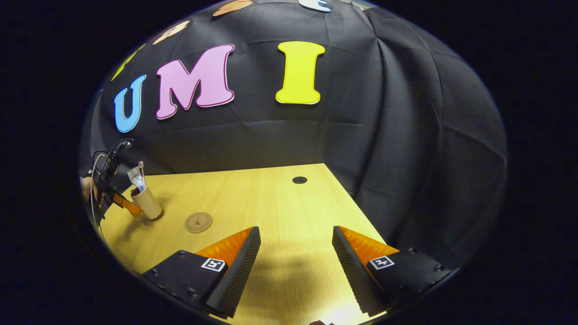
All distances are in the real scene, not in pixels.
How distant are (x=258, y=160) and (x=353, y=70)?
580 millimetres

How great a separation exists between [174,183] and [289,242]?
23.22 inches

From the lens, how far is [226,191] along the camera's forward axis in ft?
1.503

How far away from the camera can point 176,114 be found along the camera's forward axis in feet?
1.381

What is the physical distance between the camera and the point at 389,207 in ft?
1.701

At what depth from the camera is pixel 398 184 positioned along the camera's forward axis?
475 mm

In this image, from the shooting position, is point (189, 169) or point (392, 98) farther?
point (189, 169)

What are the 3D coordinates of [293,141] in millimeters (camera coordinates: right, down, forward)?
(15, -114, 567)

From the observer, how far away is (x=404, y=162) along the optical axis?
0.437m

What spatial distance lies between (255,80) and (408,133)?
60.3 cm

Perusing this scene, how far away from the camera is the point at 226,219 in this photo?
0.330 m

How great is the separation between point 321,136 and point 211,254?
56.3 cm

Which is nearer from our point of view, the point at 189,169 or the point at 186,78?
the point at 186,78

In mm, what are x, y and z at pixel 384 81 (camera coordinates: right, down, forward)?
(390, -401, 401)

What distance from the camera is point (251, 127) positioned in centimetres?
51.5

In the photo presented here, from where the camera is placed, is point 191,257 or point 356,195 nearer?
point 191,257

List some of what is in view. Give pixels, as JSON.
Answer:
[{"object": "cup", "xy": [146, 203]}]

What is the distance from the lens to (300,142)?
0.573 metres
